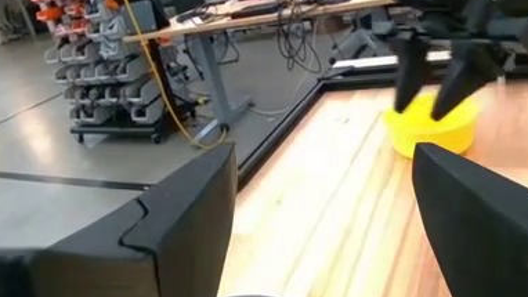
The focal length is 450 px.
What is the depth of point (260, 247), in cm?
46.2
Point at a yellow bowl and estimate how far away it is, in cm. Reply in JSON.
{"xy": [413, 130], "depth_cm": 57.2}
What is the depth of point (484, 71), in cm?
41.7
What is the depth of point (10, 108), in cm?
473.1
